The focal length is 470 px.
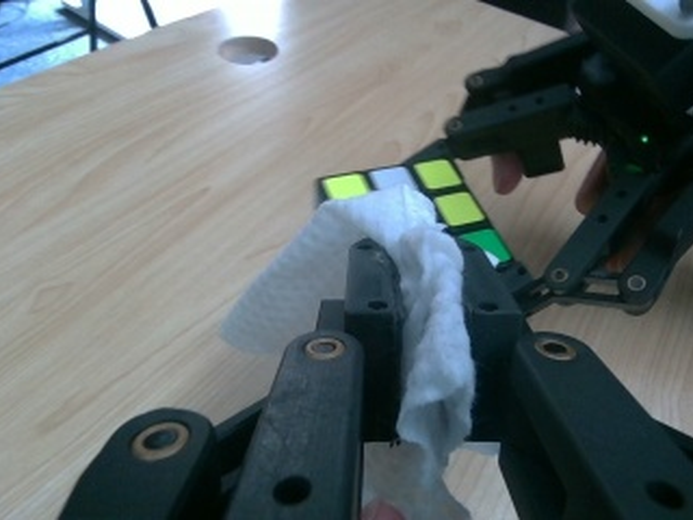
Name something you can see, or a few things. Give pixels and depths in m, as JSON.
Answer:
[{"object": "crumpled white wipe", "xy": [419, 287], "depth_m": 0.087}]

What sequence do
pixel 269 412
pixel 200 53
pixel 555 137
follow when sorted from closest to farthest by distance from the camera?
pixel 269 412, pixel 555 137, pixel 200 53

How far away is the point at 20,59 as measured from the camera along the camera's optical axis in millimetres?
1406

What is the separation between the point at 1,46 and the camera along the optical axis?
1.514 meters

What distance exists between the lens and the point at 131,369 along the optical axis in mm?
213

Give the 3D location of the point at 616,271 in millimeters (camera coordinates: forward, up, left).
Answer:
(156, -4, -92)

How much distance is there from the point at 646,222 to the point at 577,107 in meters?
0.049

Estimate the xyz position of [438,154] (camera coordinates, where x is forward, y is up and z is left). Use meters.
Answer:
(0.188, 0.042, -0.037)

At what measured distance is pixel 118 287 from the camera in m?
0.241

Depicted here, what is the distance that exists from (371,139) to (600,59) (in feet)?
0.599

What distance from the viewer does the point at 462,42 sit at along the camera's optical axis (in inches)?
17.12

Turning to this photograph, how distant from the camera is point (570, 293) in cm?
15.1

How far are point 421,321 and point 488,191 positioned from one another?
23.9 cm

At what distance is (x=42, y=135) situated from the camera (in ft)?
1.033

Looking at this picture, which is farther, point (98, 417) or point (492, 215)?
point (492, 215)

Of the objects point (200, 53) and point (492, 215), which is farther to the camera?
point (200, 53)

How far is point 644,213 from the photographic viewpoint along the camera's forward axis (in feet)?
0.511

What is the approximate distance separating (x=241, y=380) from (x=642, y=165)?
178 mm
